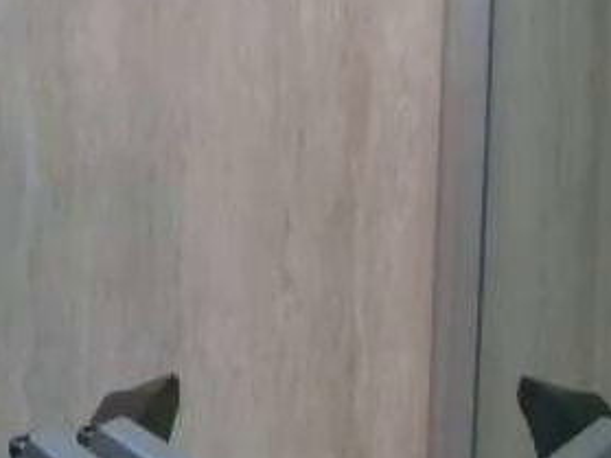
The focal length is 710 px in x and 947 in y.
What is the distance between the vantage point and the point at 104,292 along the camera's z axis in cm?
60.0

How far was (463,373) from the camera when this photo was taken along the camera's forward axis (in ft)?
2.111

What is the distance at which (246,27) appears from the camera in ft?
1.963

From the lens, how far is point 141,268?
1.981 ft

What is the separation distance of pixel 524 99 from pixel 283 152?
20.5cm

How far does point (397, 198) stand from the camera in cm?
65.0

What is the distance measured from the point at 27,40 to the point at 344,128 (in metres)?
0.267

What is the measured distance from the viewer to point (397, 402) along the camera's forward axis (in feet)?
2.211

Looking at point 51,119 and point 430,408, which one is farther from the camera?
point 430,408

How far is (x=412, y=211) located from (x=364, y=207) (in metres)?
0.046

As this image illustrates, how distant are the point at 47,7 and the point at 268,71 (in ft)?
0.596

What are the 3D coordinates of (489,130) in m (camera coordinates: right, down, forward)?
(0.157, -0.064, 0.609)

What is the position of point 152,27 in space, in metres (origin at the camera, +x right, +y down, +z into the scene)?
(-0.126, -0.125, 0.581)

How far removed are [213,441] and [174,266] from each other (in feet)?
0.405

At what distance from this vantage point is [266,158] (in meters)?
0.617

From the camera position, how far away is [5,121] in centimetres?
56.4

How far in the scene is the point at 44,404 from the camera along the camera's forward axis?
0.602 metres

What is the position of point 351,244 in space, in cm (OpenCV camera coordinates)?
(4.0, 0.9, 64.5)

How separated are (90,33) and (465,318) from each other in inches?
14.47
